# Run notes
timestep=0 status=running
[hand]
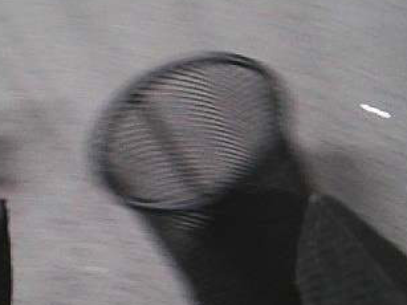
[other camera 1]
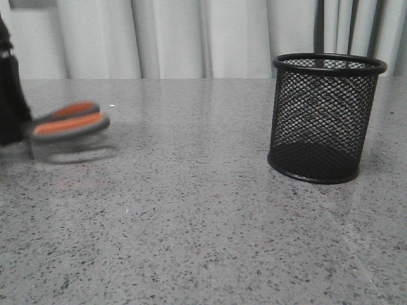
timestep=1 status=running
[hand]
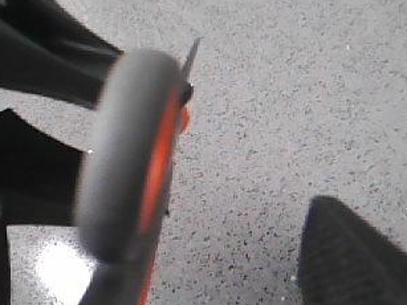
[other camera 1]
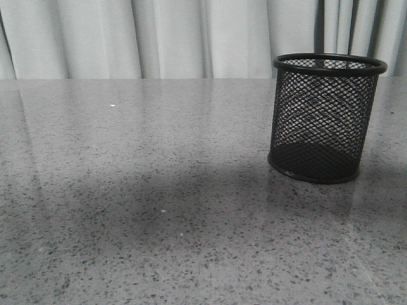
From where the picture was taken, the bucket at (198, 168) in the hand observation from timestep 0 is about 34 cm away.
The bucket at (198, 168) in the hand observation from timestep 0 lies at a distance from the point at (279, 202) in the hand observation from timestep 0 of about 8 cm.
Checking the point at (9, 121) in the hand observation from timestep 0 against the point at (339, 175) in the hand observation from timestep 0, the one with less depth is the point at (339, 175) in the hand observation from timestep 0.
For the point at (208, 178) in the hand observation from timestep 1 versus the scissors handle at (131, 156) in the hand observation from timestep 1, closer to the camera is the scissors handle at (131, 156) in the hand observation from timestep 1.
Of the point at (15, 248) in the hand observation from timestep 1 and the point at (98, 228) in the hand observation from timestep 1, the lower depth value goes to the point at (98, 228) in the hand observation from timestep 1.
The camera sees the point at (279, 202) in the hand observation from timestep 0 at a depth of 26 cm.
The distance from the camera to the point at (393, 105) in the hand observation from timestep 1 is 43 cm.
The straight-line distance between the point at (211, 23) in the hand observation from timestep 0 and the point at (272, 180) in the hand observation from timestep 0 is 27 cm.
